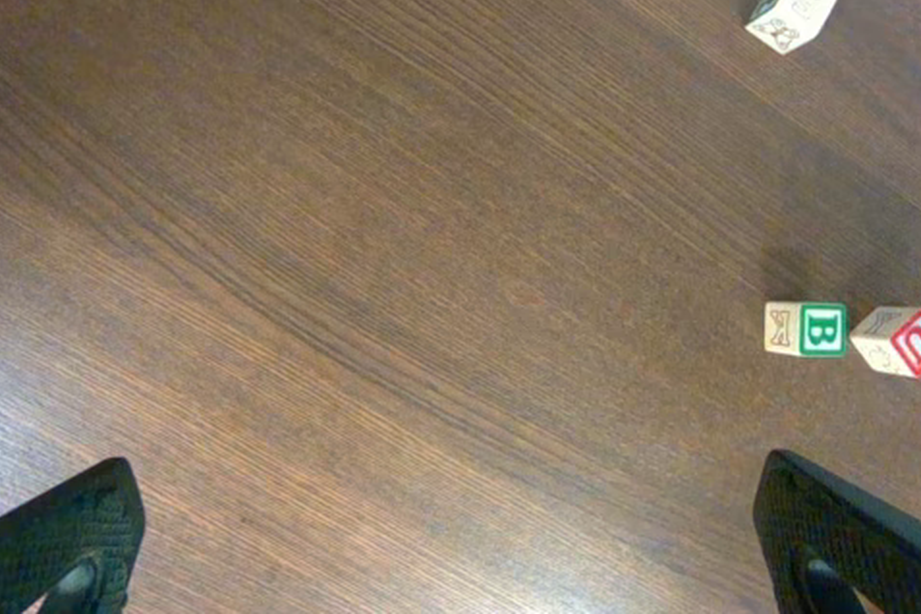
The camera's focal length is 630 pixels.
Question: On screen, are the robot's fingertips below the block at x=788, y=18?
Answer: yes

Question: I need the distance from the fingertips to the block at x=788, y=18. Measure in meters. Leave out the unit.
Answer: 0.372

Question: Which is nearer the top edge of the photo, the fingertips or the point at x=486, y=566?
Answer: the fingertips

